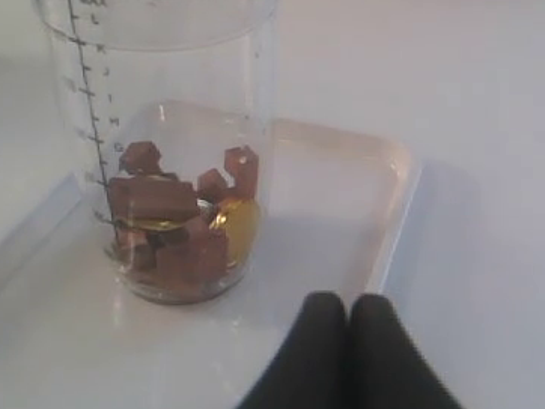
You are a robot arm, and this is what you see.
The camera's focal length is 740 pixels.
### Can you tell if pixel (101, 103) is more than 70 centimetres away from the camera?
no

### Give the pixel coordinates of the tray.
(26, 369)

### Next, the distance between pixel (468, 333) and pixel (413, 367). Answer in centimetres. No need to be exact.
24

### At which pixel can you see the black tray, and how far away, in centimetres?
not in frame

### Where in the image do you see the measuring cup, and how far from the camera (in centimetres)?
(161, 98), 26 centimetres

